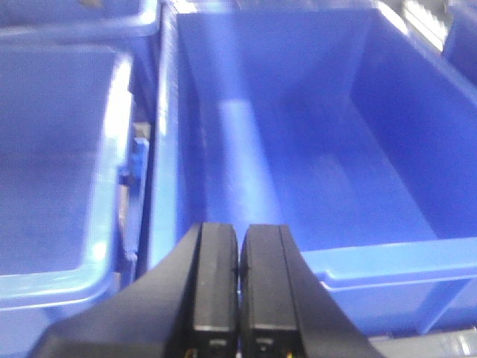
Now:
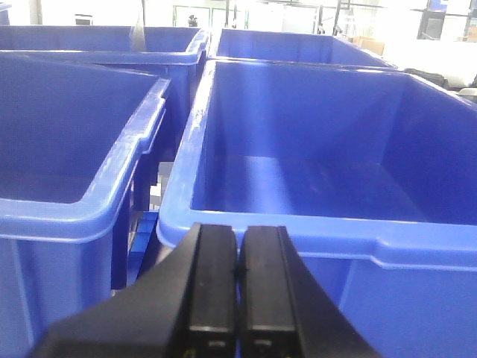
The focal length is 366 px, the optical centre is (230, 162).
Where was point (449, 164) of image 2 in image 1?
[407, 112]
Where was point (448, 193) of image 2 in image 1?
[405, 138]
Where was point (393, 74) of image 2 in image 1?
[360, 8]
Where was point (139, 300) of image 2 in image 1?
on the gripper
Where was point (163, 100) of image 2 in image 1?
[131, 95]
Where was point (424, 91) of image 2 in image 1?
[389, 30]
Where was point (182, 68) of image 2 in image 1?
[142, 38]
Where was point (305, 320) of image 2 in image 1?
on the gripper
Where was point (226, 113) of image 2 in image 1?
[195, 64]
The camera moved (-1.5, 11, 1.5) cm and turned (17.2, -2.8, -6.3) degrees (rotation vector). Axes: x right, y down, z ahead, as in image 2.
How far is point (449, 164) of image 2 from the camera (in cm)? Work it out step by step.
Match in image 1: (407, 112)
Lens distortion: small
Without the rotation = (407, 112) rotated by (-17.2, 2.8, 6.3) degrees = (431, 244)
Parallax in y = 244 - 164 = 80 px
Pixels from centre = 244 - 162 = 82 px
Depth = (focal length · move down - pixels from centre · move ahead) / parallax = (366 · 11 - 82 · 1.5) / 80 = (4026 - 123) / 80 = 3903 / 80 = 48.8 cm
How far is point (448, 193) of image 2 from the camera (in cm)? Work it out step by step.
Match in image 1: (405, 138)
Lens distortion: small
Without the rotation = (405, 138) rotated by (-17.2, 2.8, 6.3) degrees = (430, 272)
Parallax in y = 272 - 193 = 79 px
Pixels from centre = 272 - 162 = 110 px
Depth = (focal length · move down - pixels from centre · move ahead) / parallax = (366 · 11 - 110 · 1.5) / 79 = (4026 - 165) / 79 = 3861 / 79 = 48.9 cm
